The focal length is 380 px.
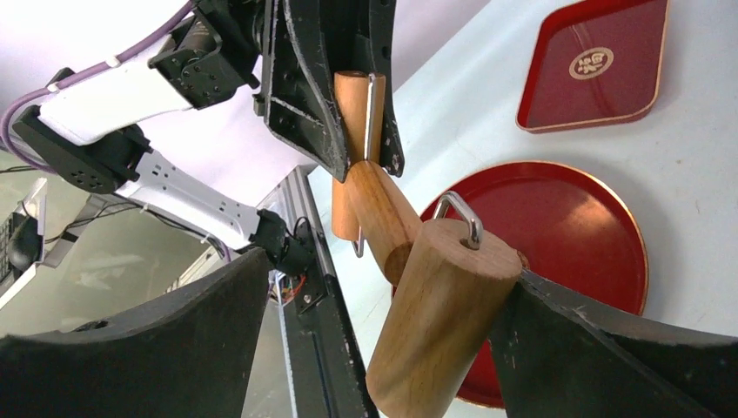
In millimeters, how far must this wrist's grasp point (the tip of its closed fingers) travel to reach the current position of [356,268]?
494

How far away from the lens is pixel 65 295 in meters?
1.430

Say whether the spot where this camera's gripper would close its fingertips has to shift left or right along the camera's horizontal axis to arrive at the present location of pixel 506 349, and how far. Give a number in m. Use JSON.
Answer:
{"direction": "right", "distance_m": 0.041}

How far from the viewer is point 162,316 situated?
79 mm

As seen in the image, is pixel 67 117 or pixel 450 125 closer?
pixel 67 117

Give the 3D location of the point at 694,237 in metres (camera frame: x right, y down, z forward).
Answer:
(0.310, 0.026, 0.356)

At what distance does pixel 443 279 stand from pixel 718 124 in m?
0.465

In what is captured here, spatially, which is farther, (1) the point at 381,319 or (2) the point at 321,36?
(1) the point at 381,319

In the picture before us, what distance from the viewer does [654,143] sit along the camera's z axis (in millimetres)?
422

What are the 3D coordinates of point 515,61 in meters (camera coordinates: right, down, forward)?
(0.244, -0.253, 0.631)

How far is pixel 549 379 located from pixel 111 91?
17.87 inches

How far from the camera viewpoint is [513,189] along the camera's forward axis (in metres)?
0.505

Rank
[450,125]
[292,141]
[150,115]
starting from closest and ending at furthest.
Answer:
[292,141], [150,115], [450,125]

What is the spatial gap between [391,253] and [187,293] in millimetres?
77

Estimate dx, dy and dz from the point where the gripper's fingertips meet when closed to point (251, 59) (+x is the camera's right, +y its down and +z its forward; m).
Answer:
(-0.107, -0.152, 0.183)

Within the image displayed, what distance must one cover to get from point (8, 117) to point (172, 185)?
0.594ft

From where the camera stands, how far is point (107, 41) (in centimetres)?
67.7

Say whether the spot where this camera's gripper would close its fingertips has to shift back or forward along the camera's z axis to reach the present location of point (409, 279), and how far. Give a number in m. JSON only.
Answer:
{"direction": "back", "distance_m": 0.040}

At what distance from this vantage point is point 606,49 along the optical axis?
0.522 metres

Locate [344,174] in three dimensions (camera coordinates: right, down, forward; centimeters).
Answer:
(-1.6, -2.1, 21.3)

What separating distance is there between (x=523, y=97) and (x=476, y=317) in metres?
0.534

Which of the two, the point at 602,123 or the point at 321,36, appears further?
the point at 602,123

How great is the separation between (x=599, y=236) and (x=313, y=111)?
0.347 metres

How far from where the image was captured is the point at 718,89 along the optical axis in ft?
1.331

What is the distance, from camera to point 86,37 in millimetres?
665

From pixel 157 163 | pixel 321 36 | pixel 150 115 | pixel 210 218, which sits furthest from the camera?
pixel 210 218

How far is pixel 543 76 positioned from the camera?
574mm
